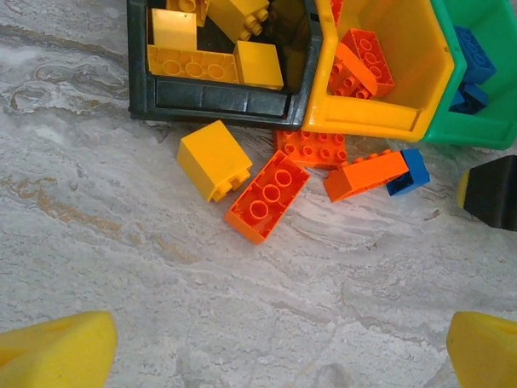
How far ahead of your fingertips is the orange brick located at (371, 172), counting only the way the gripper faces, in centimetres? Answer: Estimated 18.0 cm.
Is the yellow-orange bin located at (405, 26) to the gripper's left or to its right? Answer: Right!
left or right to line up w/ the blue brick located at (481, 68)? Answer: Confirmed: right.
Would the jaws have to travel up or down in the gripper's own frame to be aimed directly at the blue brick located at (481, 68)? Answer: It's up.
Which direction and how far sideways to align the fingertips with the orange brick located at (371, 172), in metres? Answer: 0.071 m to the right or so.
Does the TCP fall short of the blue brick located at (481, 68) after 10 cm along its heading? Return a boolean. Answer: true
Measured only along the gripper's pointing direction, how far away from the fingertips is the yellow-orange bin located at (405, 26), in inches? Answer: Approx. 10.9 in.
